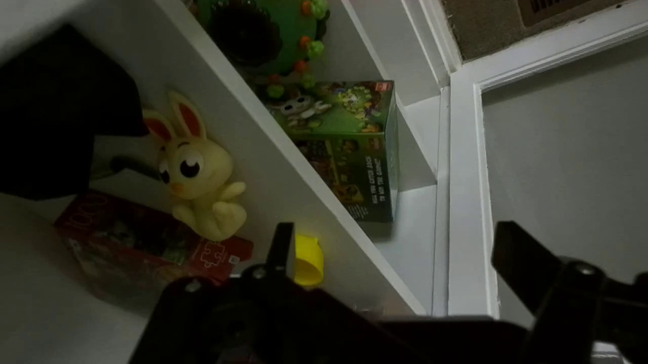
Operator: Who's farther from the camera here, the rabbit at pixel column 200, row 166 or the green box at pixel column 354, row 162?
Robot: green box
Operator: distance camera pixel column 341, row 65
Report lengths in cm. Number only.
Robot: 53.4
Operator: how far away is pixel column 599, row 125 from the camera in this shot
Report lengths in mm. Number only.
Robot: 599
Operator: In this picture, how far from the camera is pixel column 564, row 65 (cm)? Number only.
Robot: 72.3
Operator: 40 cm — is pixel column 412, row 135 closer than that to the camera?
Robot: No
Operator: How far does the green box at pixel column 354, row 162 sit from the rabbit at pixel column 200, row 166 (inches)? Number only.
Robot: 10.3
